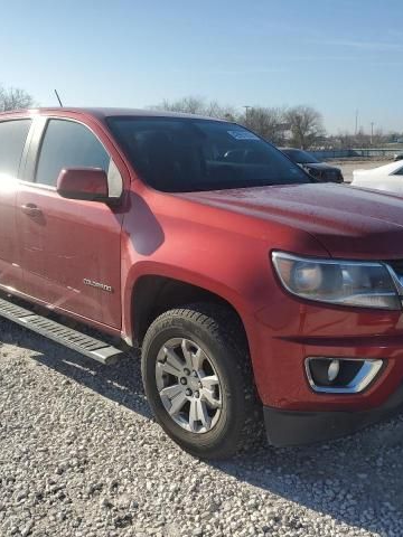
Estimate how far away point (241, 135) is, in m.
4.422
